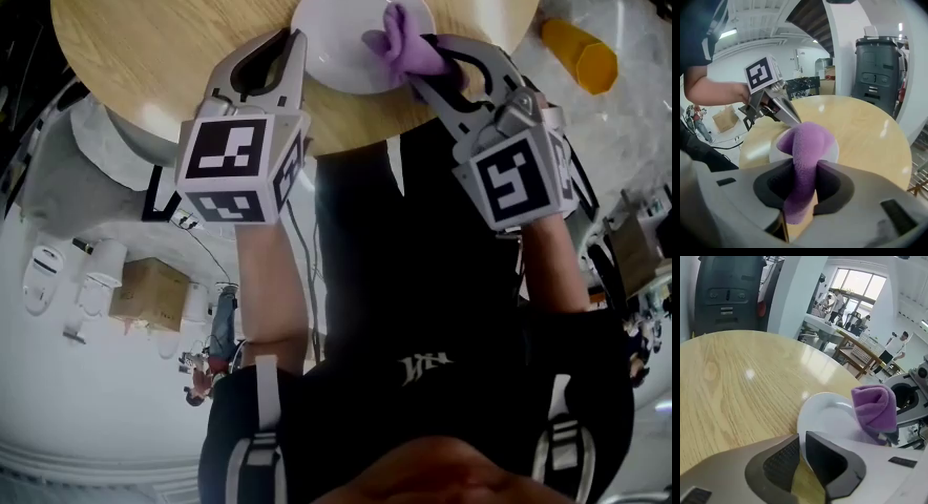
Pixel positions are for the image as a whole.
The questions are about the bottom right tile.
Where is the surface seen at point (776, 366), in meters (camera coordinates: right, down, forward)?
(-0.059, -0.030, 0.202)

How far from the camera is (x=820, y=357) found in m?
0.328

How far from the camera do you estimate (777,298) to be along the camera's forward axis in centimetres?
58.1

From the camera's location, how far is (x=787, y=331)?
27.90 inches

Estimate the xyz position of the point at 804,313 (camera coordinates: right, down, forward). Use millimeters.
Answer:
(2, -532, 671)

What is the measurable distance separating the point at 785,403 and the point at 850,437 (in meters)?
0.122

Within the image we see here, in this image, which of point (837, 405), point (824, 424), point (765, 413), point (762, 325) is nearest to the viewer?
point (765, 413)

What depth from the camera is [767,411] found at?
0.118 metres

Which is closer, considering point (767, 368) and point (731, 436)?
point (731, 436)

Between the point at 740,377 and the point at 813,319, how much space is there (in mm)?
710

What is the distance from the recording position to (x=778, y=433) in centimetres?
10.2

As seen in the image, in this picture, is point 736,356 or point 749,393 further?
point 736,356

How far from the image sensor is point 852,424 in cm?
14.8

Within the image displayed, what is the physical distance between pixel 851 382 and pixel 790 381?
18.3cm

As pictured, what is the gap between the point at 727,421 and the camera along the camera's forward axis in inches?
3.44

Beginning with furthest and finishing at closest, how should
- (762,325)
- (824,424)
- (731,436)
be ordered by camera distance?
(762,325) > (824,424) > (731,436)

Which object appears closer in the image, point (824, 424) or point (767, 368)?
point (824, 424)

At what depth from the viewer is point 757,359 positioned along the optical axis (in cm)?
19.7

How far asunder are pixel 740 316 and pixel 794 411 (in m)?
0.941

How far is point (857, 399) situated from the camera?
128 millimetres

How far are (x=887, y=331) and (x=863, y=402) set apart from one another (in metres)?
5.405

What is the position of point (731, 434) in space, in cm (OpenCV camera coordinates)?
(-8.0, 5.9, 8.0)
